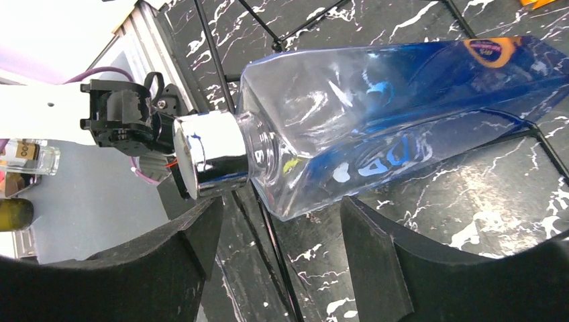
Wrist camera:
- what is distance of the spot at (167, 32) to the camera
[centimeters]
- About 53.7 centimetres.
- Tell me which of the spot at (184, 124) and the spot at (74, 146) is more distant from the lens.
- The spot at (74, 146).
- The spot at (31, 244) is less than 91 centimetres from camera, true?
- Yes.
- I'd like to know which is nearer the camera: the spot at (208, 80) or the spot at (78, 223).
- The spot at (208, 80).
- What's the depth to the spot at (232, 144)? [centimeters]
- About 13.3 centimetres.
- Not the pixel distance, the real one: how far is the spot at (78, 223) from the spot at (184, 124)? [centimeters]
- About 59.1 centimetres.
